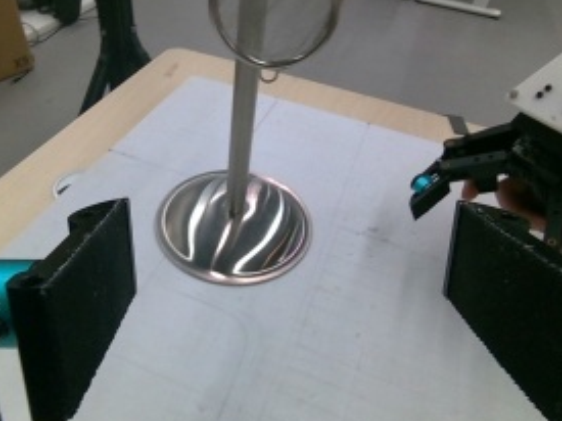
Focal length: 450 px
Checking the surface at 215,317 against the surface at 219,415, the one with less depth is the surface at 219,415.
The distance from the surface at 372,199 to the surface at 139,381 is 290 mm.
The surface at 33,43 lies at a distance from the surface at 399,334 of about 2082 mm.
As for the surface at 399,334 and the surface at 139,381, the farther away is the surface at 399,334.
Measured in 3D, the distance from the surface at 219,415 to the surface at 215,317 is 76 mm.
The surface at 86,19 appears at a camera distance of 2113 mm.
From the viewpoint of this photo, the surface at 33,43 is 1859 mm away.
